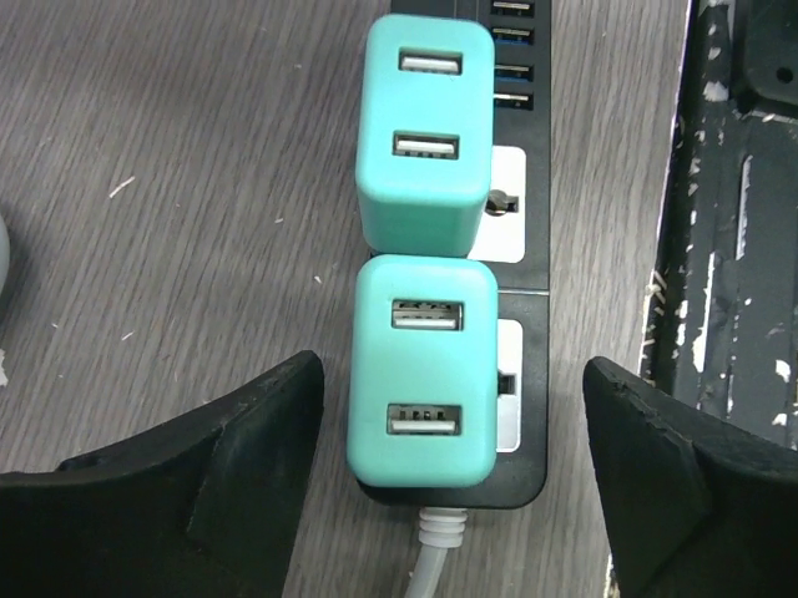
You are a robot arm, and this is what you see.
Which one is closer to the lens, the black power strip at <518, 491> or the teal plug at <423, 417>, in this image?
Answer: The teal plug
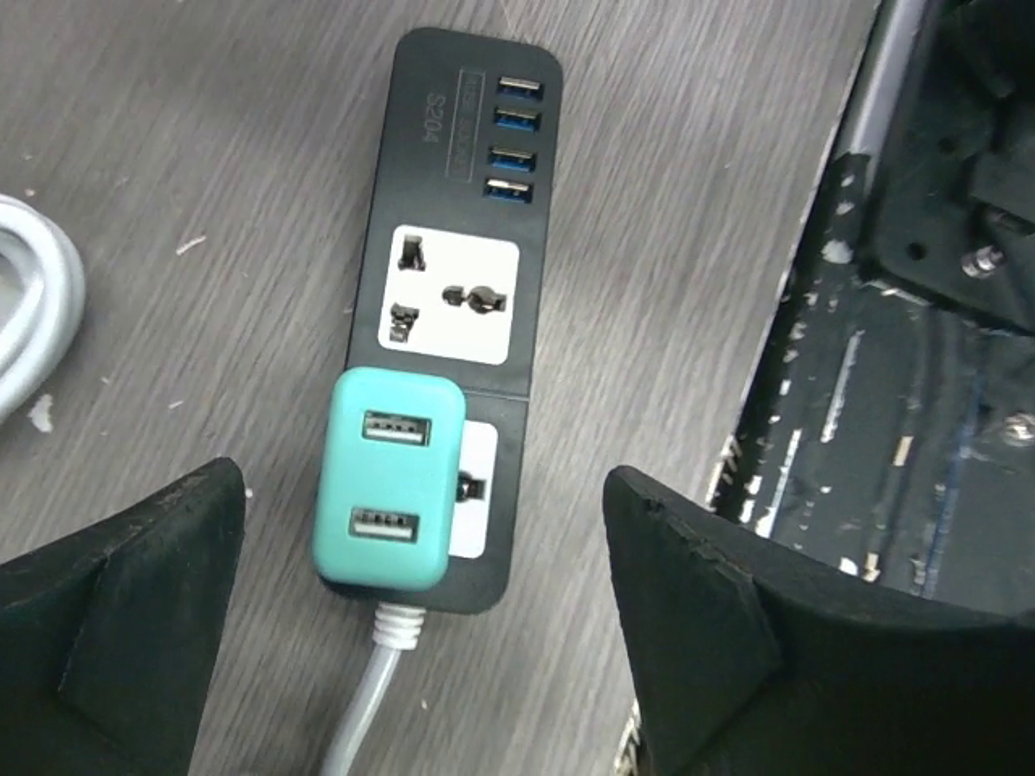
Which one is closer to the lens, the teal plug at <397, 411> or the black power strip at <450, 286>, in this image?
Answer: The teal plug
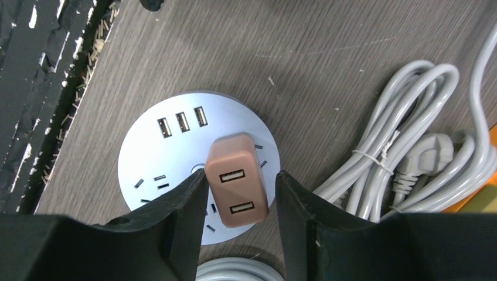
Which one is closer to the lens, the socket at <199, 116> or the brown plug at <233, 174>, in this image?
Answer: The brown plug
